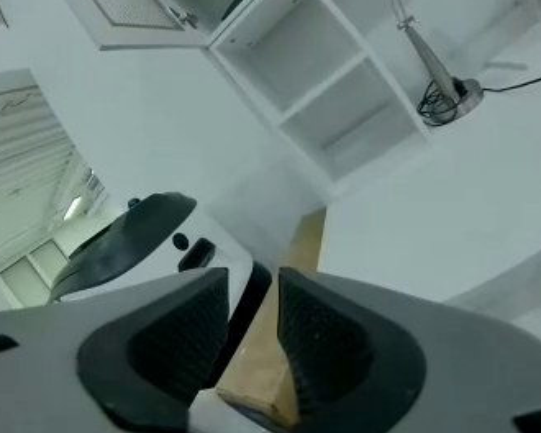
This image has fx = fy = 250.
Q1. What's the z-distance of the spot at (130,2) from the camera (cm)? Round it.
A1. about 31cm

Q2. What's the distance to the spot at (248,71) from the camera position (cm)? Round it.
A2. about 56cm

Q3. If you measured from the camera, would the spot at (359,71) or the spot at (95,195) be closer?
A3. the spot at (359,71)

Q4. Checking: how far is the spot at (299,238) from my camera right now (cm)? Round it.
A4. about 79cm

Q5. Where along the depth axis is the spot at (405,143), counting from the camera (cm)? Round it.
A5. about 56cm

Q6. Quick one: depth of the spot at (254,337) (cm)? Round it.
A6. about 54cm

